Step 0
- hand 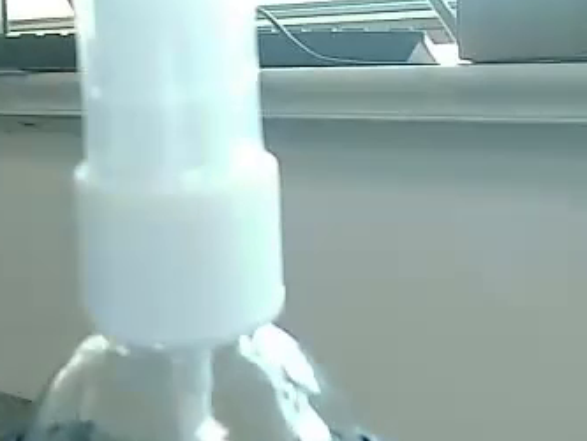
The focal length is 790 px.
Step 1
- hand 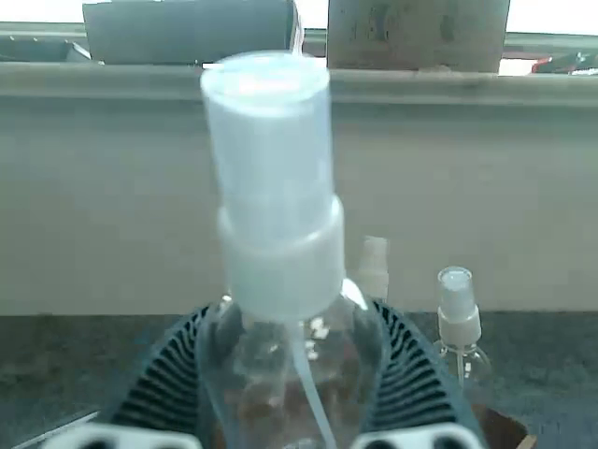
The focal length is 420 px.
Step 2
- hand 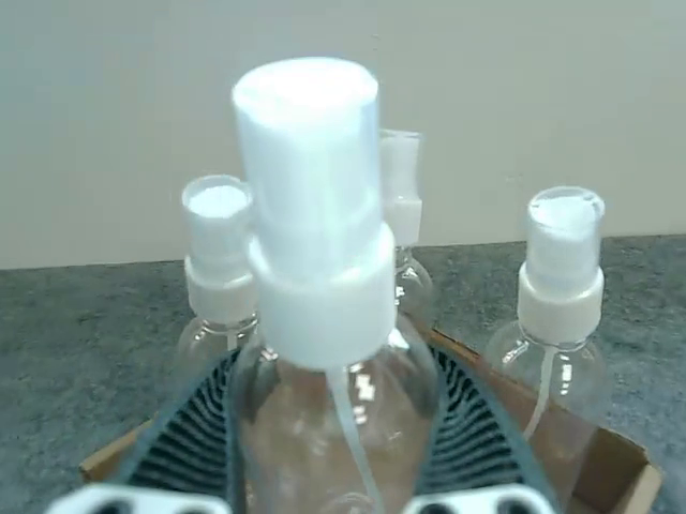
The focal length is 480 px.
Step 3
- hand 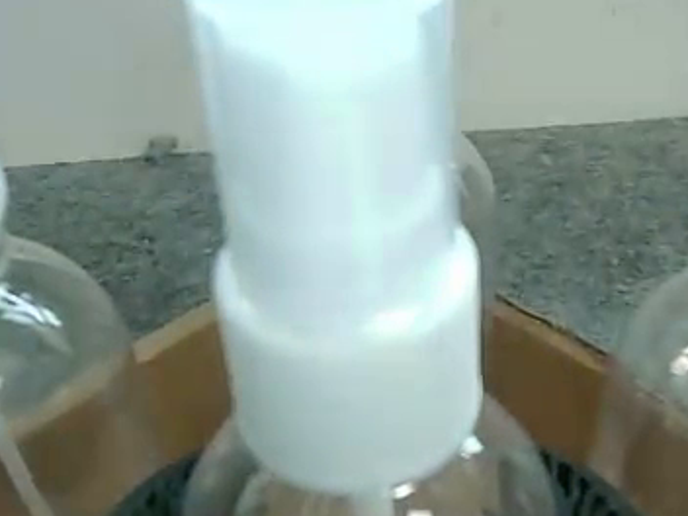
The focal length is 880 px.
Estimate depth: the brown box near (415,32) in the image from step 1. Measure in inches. 16.8 inches
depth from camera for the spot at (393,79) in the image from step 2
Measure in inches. 12.7 inches
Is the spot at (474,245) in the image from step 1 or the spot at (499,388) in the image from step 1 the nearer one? the spot at (499,388) in the image from step 1
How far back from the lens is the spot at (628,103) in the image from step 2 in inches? 13.8 inches
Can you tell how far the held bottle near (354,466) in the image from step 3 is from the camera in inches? 3.2 inches
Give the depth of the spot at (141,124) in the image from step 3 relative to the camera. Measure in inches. 12.7 inches
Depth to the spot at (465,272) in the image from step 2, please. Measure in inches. 14.2 inches
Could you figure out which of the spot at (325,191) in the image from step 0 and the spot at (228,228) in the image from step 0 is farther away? the spot at (325,191) in the image from step 0
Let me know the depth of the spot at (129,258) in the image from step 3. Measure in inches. 10.9 inches
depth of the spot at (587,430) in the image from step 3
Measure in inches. 7.1 inches
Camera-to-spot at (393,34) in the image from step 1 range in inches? 16.9 inches
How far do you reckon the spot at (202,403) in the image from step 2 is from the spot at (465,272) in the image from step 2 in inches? 11.4 inches
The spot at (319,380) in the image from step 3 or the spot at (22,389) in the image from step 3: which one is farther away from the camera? the spot at (22,389) in the image from step 3
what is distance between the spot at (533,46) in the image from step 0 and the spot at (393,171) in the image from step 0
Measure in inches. 4.0 inches
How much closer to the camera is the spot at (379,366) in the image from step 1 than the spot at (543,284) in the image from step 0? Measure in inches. 14.1 inches
